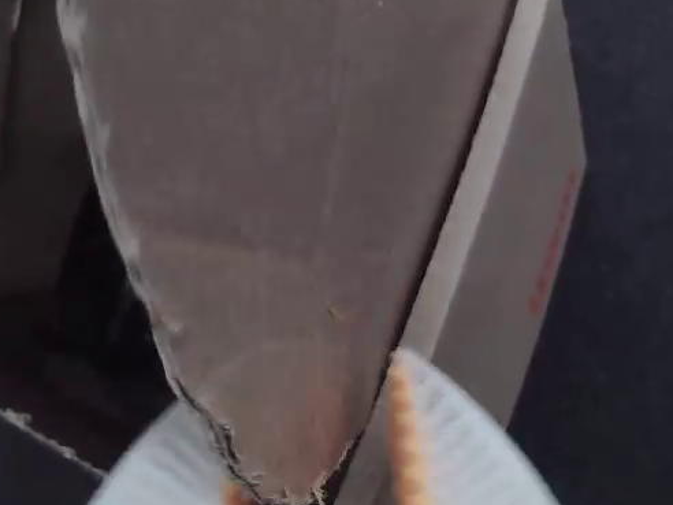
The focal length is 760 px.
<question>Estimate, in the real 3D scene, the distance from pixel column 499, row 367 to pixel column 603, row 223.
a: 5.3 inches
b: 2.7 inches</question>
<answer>b</answer>
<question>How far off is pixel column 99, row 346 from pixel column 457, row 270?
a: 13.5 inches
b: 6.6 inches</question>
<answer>b</answer>
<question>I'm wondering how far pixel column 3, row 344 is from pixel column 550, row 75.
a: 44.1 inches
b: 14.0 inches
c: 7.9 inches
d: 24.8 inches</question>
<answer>c</answer>
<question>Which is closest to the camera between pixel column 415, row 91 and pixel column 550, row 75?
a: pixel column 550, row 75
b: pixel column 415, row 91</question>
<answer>b</answer>
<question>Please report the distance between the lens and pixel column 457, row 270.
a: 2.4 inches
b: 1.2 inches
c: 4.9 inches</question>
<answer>c</answer>
